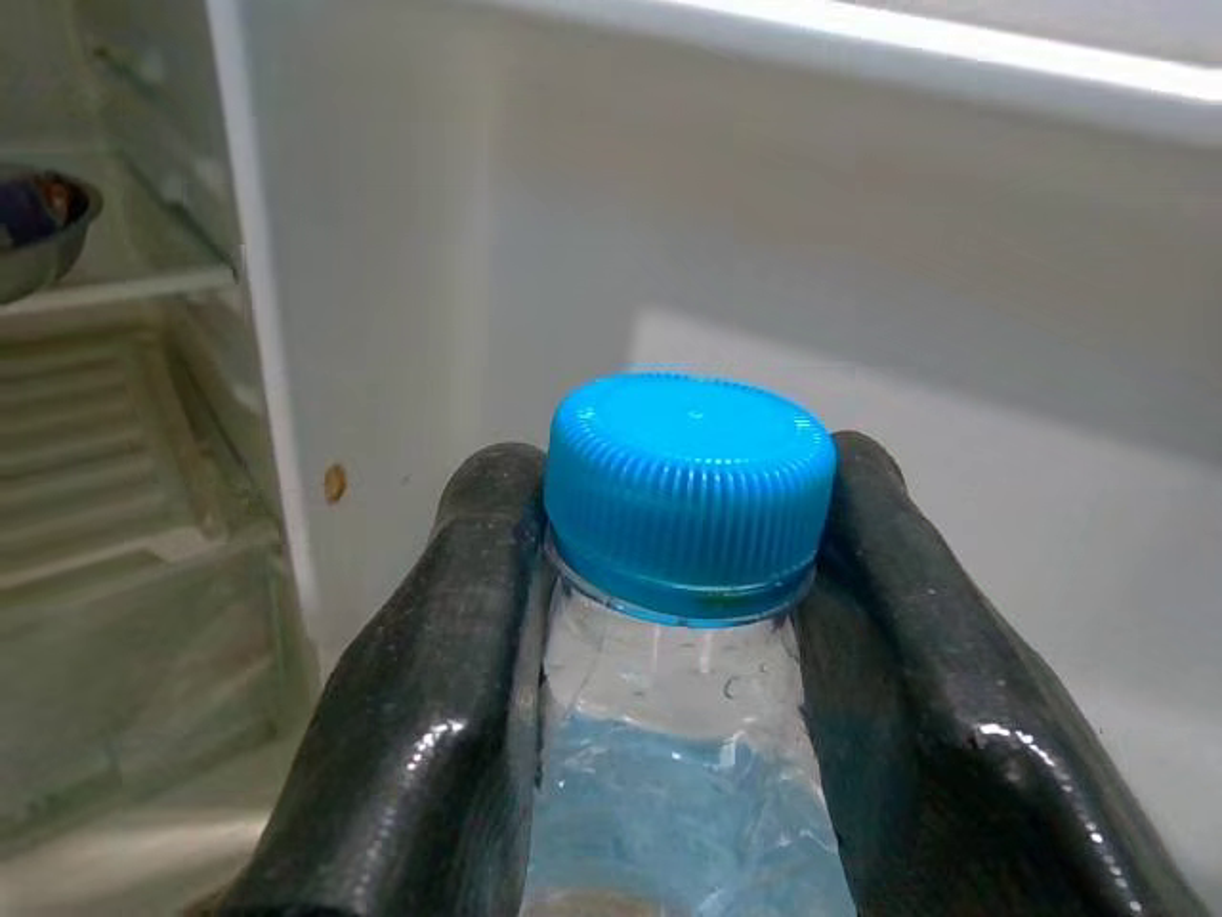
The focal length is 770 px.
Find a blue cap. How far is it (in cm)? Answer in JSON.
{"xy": [692, 493], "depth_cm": 6.8}
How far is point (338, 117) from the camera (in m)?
0.191
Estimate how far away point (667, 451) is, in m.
0.070
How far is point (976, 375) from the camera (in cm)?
22.2
